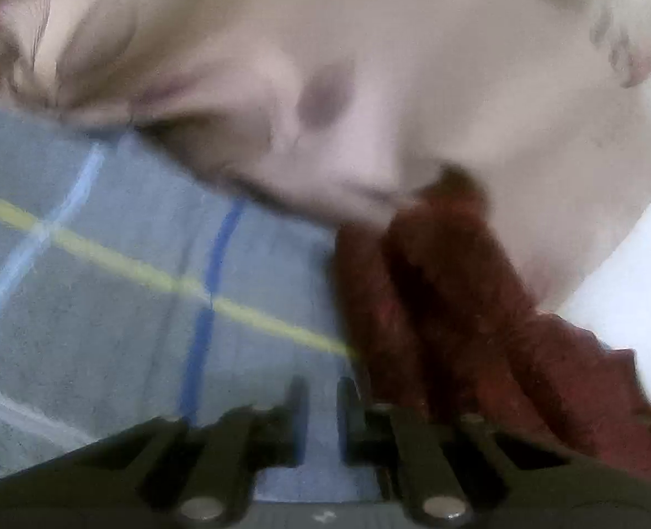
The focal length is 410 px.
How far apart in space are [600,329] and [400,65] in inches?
21.36

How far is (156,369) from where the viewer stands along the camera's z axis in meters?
0.17

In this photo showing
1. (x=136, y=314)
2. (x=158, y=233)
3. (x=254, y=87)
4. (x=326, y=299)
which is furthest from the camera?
(x=254, y=87)

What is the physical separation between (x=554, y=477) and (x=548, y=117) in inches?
14.04

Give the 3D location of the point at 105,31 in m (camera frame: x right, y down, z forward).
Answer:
(-0.150, -0.164, 0.224)

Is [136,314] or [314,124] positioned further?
[314,124]

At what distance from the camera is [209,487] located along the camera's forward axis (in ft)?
0.21

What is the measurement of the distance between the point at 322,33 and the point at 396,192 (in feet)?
0.56

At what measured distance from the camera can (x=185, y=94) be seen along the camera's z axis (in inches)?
12.28

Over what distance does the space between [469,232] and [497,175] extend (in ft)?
0.44

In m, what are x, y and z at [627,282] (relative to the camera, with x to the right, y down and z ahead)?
(0.485, 0.021, 0.540)

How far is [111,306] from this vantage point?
0.18 m

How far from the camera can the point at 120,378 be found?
15.3cm

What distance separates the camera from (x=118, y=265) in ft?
0.65

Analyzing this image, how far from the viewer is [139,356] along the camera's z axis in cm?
16.8

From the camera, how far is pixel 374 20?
0.35 metres

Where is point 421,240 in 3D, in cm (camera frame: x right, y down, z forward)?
(6.4, -1.7, 27.5)

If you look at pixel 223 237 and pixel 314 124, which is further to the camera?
pixel 314 124

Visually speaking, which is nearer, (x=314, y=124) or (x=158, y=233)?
(x=158, y=233)

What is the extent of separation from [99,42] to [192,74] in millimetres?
105

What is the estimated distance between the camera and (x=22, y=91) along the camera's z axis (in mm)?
222

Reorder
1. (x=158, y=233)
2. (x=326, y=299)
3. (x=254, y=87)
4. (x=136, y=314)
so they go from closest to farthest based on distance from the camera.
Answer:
(x=136, y=314)
(x=158, y=233)
(x=326, y=299)
(x=254, y=87)

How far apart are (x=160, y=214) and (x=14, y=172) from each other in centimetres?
10.2
